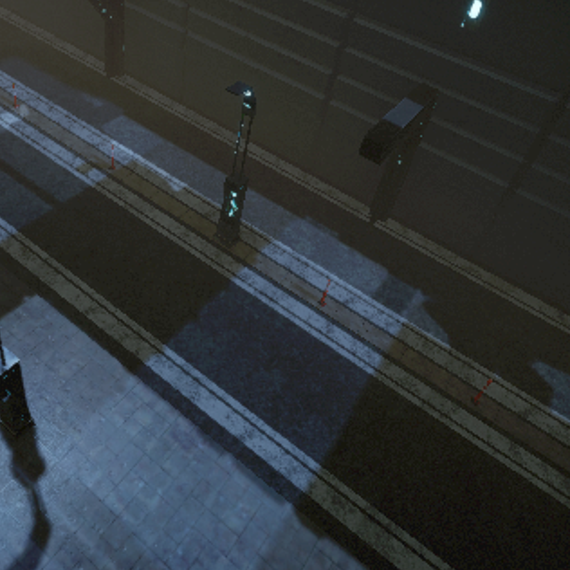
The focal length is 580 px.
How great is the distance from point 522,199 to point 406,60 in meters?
5.01

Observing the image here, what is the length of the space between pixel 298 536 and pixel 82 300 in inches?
294

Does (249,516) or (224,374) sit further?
(224,374)

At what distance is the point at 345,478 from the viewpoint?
44.8 feet

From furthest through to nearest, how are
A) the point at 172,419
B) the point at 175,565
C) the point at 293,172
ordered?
the point at 293,172, the point at 172,419, the point at 175,565

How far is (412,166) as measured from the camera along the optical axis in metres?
18.0

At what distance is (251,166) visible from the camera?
782 inches

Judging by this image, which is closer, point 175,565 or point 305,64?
point 175,565

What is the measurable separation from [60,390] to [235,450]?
4167 millimetres

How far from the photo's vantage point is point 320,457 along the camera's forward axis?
545 inches

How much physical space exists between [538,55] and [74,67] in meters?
17.1

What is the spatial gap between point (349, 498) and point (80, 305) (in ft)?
25.5

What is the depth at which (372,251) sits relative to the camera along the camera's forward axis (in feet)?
60.1

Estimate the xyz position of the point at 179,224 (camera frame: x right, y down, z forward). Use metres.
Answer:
(-3.28, -1.93, 17.45)

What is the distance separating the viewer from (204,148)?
20011 mm

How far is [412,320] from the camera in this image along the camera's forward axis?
1690 cm

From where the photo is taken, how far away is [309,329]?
52.4 feet

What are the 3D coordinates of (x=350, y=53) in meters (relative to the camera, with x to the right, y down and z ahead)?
(1.94, -6.91, 16.41)

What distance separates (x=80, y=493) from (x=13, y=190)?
9438mm

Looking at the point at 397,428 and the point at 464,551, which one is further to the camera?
the point at 397,428

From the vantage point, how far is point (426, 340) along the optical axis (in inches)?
652

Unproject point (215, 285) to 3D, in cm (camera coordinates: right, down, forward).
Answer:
(-199, -8, 1622)

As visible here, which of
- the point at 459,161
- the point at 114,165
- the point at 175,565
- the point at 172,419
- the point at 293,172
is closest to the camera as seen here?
the point at 175,565
